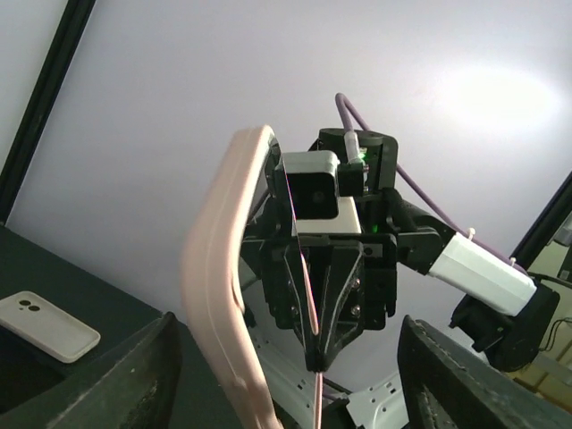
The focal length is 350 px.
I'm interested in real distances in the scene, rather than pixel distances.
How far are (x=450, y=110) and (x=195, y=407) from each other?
0.702m

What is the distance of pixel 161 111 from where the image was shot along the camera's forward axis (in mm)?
715

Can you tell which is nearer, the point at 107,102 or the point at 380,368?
the point at 107,102

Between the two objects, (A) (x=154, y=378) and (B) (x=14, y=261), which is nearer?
(A) (x=154, y=378)

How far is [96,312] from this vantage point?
62.8cm

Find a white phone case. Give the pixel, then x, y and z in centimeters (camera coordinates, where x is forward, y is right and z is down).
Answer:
[48, 326], at (54.0, -37.1, 17.1)

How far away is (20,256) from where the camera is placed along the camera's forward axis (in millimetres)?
653

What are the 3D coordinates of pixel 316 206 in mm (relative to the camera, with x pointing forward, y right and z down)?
(239, 20, -7)

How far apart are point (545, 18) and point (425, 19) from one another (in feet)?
0.706

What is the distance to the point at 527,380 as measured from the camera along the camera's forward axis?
2.477m

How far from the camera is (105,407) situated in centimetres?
6.1

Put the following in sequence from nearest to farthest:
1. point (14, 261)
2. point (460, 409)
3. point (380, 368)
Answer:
point (460, 409), point (14, 261), point (380, 368)

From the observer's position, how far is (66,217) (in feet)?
2.531

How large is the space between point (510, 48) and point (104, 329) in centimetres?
89.7

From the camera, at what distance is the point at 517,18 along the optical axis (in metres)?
0.642

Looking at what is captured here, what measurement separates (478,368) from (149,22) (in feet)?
2.631

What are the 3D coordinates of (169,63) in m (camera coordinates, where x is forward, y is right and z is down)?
(0.695, -0.234, -0.307)

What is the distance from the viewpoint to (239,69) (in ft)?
2.261
